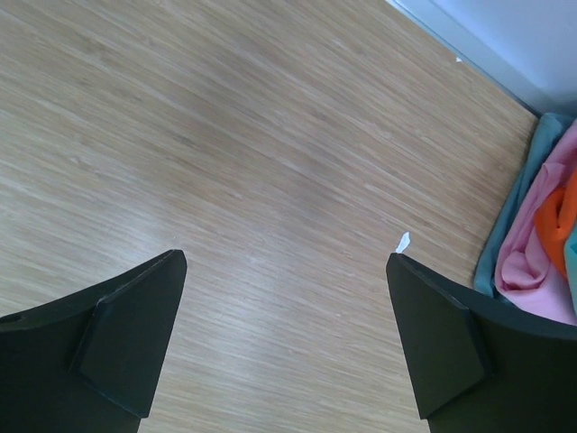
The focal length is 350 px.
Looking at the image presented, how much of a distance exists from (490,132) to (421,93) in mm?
93

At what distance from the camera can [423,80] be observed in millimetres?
335

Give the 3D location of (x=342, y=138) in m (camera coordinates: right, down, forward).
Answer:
(0.047, -0.071, 0.321)

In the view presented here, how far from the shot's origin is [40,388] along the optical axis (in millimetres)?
66

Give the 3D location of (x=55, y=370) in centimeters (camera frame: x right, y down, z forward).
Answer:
(-4.6, 3.0, 6.9)

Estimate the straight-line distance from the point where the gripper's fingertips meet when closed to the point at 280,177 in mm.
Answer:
170

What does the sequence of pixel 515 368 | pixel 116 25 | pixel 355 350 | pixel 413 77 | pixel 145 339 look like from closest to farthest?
pixel 515 368 → pixel 145 339 → pixel 116 25 → pixel 413 77 → pixel 355 350

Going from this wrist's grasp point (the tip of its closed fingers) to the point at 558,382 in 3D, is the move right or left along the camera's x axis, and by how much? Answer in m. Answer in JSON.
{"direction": "right", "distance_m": 0.046}

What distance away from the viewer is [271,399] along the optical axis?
13.35 inches

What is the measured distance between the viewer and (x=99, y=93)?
26.3cm

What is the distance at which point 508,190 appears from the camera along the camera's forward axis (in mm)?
382

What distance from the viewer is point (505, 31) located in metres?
0.335

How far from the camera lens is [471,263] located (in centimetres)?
38.2

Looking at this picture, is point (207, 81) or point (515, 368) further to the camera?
point (207, 81)

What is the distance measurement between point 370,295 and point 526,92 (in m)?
0.277

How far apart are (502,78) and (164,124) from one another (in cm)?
33.9

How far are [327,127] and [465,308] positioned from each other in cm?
25.2

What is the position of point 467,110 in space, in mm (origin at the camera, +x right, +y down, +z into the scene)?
(179, -107, 354)

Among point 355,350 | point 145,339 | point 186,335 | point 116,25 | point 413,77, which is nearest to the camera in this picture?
point 145,339

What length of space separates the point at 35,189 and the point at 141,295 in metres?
0.216

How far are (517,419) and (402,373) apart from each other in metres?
0.343

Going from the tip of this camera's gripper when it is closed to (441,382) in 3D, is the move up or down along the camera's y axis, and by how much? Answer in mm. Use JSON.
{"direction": "down", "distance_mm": 28}

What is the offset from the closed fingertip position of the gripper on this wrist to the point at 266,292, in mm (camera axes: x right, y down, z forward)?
(-19, 52, 173)

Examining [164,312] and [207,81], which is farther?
[207,81]

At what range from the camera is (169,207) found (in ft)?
0.948

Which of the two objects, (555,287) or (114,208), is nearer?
(114,208)

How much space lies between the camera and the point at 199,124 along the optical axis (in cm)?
28.6
